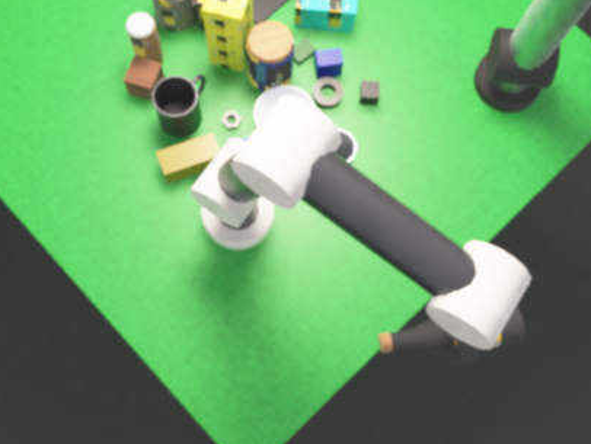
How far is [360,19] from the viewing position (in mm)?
1564

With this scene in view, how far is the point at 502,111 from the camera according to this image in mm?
1504

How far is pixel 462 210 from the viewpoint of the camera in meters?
1.449

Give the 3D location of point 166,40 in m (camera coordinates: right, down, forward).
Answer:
(-0.259, -0.366, 1.535)

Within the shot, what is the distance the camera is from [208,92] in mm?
1504

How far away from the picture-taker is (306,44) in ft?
4.996

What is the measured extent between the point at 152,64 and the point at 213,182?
1.222 feet

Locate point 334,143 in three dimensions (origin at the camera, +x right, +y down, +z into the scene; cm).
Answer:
(5.0, -10.1, 97.5)

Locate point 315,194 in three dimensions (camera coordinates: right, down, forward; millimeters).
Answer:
(25, -35, 967)

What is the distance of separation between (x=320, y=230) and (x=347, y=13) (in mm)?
433

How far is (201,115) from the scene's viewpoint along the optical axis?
1.472m

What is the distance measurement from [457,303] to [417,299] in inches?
16.26

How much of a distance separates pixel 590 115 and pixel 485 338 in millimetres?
734

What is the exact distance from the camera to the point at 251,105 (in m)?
1.498

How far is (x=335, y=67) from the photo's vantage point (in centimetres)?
148.4

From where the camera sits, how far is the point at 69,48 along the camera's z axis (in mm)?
1521
